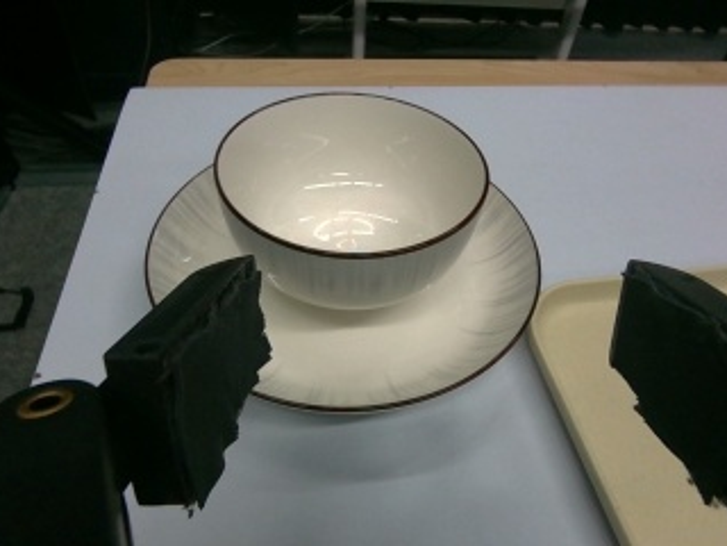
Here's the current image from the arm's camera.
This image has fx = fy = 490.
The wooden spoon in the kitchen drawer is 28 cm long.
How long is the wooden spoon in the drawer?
28 cm
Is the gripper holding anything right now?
No, its jaws are open and empty
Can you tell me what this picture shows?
A white bowl with a dark rim sits on a matching plate on a pale tabletop, beside a cream tray, with a gripper's dark jaws open in the foreground.
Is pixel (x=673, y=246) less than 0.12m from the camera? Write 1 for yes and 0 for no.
0
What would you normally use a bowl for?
Holding food such as soup or cereal
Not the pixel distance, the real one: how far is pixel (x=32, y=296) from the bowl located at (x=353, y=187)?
1.041m.
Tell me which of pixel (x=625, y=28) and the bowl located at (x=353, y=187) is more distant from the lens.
Pixel (x=625, y=28).
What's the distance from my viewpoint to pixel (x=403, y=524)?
0.180m.
